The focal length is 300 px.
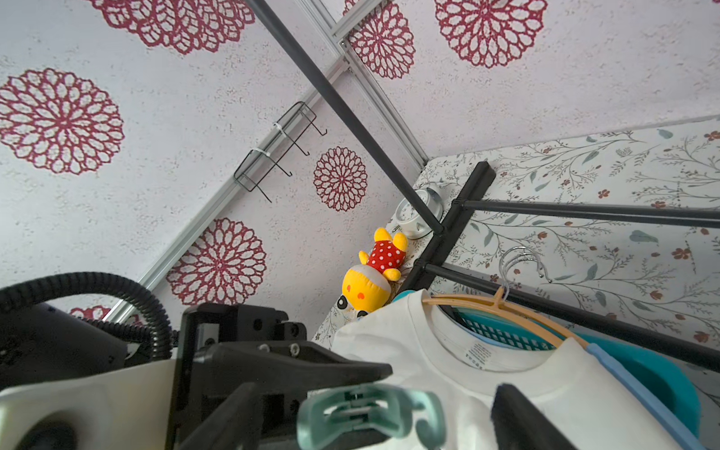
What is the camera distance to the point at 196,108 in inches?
26.75

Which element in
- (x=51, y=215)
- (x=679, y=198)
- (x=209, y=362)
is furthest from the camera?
(x=51, y=215)

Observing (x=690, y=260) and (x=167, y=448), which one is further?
(x=690, y=260)

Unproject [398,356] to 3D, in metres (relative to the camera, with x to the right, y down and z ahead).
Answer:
(0.050, 0.155, 0.376)

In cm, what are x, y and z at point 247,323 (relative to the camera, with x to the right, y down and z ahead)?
(-6.1, 5.0, 16.8)

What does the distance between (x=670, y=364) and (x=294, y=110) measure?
0.769 metres

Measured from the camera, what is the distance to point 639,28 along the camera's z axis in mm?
429

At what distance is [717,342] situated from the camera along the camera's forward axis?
0.281m

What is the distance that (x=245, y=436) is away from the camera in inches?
3.68

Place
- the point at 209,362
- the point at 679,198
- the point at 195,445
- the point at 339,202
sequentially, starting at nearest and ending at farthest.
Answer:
the point at 195,445 < the point at 209,362 < the point at 679,198 < the point at 339,202

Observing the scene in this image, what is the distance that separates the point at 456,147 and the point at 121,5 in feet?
2.610

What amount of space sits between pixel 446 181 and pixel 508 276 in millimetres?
363

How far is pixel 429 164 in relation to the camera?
3.037ft

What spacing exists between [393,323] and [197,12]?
0.715 metres

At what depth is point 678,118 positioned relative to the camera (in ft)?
1.538

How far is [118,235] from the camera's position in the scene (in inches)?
24.72

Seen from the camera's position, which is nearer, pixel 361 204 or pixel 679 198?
pixel 679 198

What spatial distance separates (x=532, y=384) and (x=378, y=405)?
213mm

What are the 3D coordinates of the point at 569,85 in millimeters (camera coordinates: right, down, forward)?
(396, -244, 549)

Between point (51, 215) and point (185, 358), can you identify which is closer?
point (185, 358)

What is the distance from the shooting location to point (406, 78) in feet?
2.593

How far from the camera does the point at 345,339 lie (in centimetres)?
44.8

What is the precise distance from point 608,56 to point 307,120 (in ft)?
2.048
